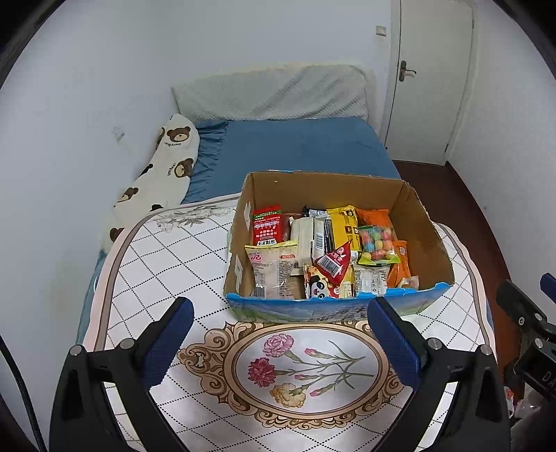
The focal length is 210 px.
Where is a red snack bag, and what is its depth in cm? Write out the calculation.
Position in the image: (333, 264)
Endpoints: (330, 252), (344, 275)
Size in pixels = sqrt((344 - 330)**2 + (275 - 252)**2) = 27 px
True size ~ 4.1 cm
Distance from the camera = focal length * true size / size in pixels = 210 * 4.1 / 27 = 31.9 cm
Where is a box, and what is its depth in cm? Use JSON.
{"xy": [294, 190], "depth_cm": 41.6}
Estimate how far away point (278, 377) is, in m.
0.27
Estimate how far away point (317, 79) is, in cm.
120.5
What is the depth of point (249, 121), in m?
1.43
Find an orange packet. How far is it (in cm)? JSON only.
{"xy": [400, 270], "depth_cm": 33.7}
